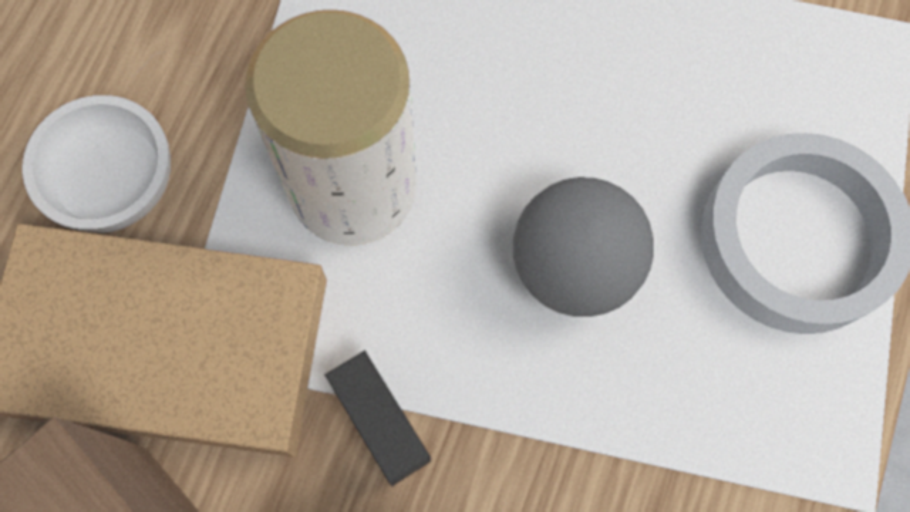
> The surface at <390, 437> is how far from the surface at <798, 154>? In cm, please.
24.6
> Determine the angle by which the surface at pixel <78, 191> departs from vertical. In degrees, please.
90
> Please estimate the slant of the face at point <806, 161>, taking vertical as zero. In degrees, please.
0
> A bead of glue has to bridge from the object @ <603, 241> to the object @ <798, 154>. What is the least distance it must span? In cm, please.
3.4
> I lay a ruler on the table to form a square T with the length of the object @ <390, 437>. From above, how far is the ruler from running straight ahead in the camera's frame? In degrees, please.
58
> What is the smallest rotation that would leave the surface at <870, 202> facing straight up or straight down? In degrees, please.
90
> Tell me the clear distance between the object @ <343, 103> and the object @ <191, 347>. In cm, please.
1.8
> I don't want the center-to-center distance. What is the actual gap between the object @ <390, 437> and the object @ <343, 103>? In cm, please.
5.8
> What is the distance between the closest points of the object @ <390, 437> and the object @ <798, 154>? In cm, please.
16.8
